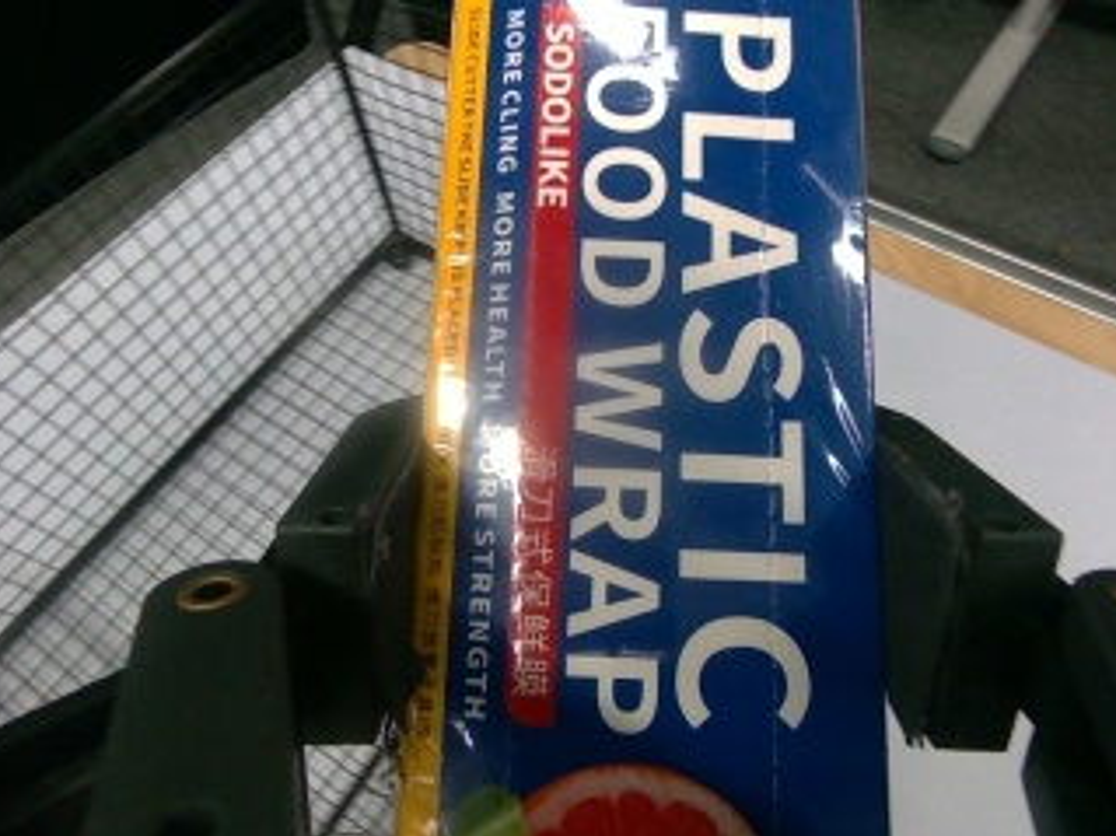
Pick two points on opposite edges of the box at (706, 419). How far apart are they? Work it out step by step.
Actual size ≈ 4.9 cm
Endpoints: (439, 424), (872, 416)
Size in the image = √((872 - 439)² + (424 - 416)²) = 433 px
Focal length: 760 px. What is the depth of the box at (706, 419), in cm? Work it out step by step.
Depth = focal length · actual size / size in the image = 760 · 4.9 / 433 = 8.6 cm
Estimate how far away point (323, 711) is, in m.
0.07
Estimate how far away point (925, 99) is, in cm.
142.2
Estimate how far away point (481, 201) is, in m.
0.09
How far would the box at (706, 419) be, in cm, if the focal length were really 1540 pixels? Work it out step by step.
Depth = focal length · actual size / size in the image = 1540 · 4.9 / 433 = 17.4 cm
